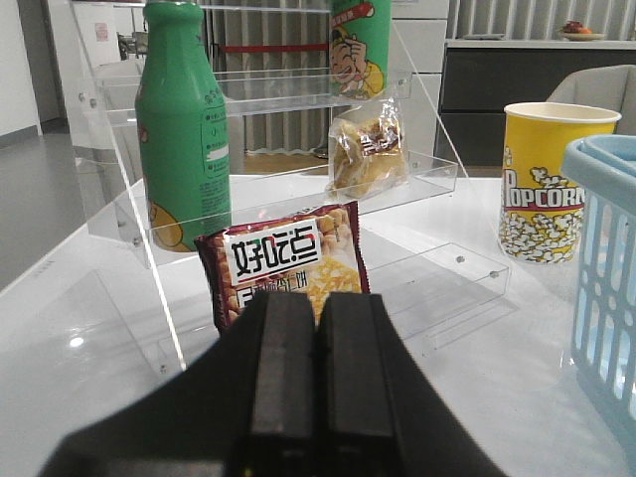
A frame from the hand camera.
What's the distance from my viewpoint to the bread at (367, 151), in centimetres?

approximately 47.6 cm

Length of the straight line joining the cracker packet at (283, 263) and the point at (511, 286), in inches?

approximately 11.8 in

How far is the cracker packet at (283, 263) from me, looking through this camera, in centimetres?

approximately 37.0 cm

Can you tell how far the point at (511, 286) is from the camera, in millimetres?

approximately 543 mm

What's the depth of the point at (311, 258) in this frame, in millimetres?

approximately 384 mm

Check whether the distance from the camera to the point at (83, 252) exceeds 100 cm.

nope

